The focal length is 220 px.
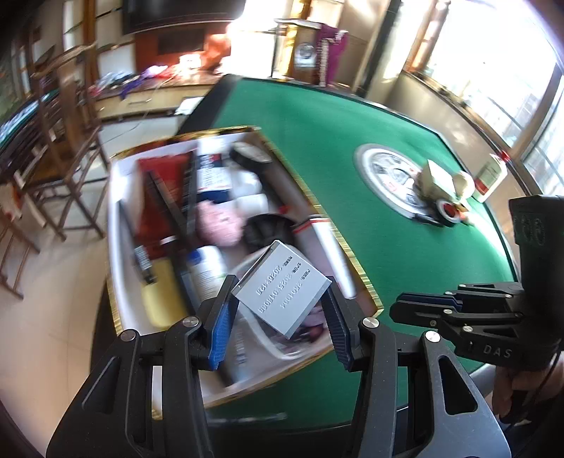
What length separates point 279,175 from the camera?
0.945 feet

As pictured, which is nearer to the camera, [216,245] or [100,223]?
[216,245]

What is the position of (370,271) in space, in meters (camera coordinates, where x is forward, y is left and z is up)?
(0.262, -0.118, -0.053)

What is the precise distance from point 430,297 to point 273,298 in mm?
136

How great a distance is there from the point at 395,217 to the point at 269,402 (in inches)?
12.74

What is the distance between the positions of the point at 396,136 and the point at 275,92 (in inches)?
14.72

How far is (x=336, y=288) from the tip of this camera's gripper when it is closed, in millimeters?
42

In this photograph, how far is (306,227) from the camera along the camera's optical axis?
22.1 centimetres

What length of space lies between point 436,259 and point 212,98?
601mm

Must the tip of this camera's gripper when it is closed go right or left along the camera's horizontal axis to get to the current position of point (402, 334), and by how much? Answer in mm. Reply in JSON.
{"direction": "right", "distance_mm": 51}

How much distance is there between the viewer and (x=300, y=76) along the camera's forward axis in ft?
3.299

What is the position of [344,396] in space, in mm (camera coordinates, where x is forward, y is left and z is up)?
(170, -67, -173)

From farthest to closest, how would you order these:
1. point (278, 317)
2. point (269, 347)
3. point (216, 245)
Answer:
point (216, 245)
point (269, 347)
point (278, 317)

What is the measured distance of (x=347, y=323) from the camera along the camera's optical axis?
7.7 cm

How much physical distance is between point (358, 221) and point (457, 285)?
8.72 inches

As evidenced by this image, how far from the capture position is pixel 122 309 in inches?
5.77

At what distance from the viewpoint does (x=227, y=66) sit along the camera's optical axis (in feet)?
5.216

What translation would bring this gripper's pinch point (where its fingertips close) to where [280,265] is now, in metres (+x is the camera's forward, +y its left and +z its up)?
(-0.034, -0.001, 0.019)

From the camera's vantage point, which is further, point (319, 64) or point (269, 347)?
point (319, 64)

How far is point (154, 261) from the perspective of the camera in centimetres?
18.0

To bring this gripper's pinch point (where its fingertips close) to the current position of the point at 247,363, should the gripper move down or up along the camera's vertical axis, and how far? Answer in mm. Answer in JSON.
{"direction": "down", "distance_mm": 82}

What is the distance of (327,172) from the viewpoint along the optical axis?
357 mm

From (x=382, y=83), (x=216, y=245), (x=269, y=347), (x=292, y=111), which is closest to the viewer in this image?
(x=269, y=347)

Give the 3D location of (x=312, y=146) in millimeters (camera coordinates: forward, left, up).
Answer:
(396, -64, 164)

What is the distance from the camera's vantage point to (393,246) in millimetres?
292

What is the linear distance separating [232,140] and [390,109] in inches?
26.66

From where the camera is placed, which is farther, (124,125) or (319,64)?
(124,125)
